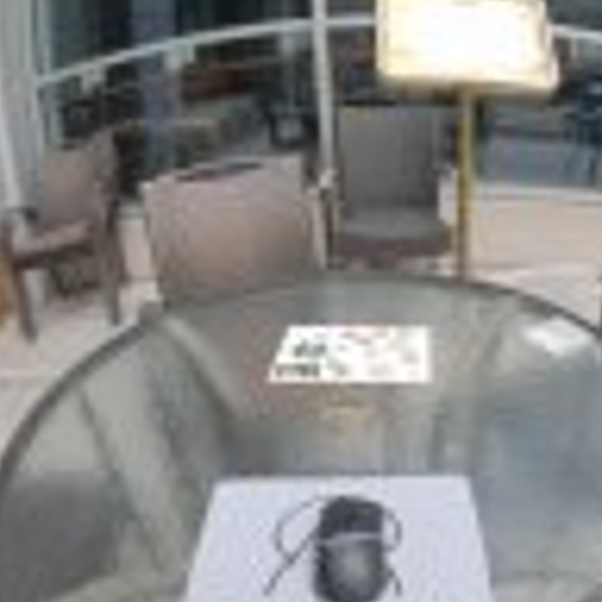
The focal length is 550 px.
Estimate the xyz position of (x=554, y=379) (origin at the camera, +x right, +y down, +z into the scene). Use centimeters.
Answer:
(34.0, 9.4, 67.7)

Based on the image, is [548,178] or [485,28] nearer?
[485,28]

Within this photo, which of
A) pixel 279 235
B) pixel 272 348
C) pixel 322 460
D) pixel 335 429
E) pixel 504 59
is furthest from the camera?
pixel 279 235

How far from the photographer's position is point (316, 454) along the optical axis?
590 millimetres

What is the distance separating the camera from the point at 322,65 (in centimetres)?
282.2

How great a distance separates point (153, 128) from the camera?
329.8 cm

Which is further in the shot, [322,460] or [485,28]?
[485,28]

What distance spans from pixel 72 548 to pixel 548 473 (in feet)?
1.683

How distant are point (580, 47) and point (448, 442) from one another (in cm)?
309.5

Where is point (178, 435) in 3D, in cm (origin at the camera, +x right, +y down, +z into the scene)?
(-15.2, 16.0, 65.0)

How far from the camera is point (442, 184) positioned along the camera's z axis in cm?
302.0

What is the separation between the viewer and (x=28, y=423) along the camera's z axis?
0.715 m

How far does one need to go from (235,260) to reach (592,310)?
178.0 cm

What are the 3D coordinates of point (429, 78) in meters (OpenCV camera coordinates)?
(0.282, -0.533, 1.185)

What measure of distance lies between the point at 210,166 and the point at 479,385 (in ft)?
4.194

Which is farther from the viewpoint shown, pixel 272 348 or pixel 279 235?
pixel 279 235

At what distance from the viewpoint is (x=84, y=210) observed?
10.141 feet

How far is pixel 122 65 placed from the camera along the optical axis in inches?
124.32

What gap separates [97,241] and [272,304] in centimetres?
206.5

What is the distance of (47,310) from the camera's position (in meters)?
3.211

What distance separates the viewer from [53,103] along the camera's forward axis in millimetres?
3199

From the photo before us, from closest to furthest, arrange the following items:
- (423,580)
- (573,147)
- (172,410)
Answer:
(423,580) → (172,410) → (573,147)

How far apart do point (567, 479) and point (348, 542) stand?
261 mm
